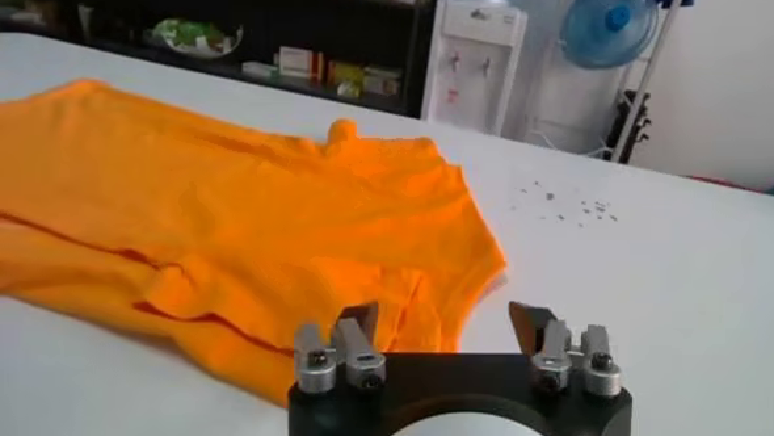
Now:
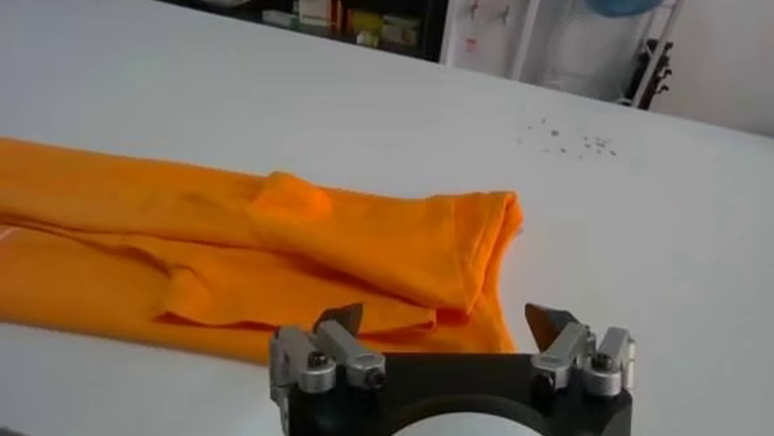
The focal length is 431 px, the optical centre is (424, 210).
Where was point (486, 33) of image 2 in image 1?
[467, 84]
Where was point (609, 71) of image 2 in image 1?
[589, 120]
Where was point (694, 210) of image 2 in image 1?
[711, 286]
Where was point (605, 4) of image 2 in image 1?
[583, 56]
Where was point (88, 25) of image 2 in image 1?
[34, 79]
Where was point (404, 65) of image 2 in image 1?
[383, 121]
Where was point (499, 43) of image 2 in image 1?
[480, 95]
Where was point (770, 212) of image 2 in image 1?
out of view
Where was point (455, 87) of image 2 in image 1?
[438, 145]
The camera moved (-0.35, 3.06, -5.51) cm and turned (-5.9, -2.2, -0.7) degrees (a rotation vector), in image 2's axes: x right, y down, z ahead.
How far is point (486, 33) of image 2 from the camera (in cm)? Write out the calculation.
Match in image 1: (467, 84)
Lens distortion: small
Without the rotation = (467, 84) rotated by (5.9, 2.2, 0.7) degrees = (488, 34)
Shift in x = 488 - 486 = 2 px, too small to triangulate
Estimated depth ~ 151.3 cm
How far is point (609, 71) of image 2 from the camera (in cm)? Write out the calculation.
Match in image 1: (589, 120)
Lens distortion: small
Without the rotation = (589, 120) rotated by (5.9, 2.2, 0.7) degrees = (615, 73)
Shift in x = 615 - 609 = 6 px, too small to triangulate
Estimated depth ~ 182.5 cm
